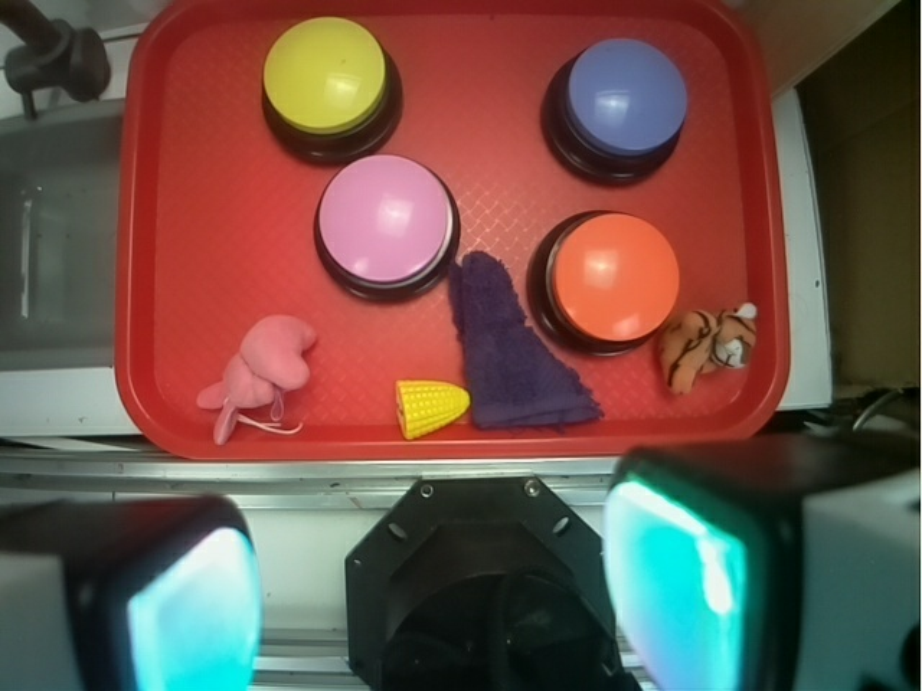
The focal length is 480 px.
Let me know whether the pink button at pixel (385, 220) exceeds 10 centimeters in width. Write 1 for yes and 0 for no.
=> 0
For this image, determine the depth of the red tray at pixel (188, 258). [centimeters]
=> 29.0
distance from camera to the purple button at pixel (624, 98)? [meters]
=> 0.263
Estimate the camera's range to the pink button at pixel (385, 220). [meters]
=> 0.265
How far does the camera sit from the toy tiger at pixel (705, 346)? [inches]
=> 10.8
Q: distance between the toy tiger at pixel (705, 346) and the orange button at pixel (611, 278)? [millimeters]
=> 74
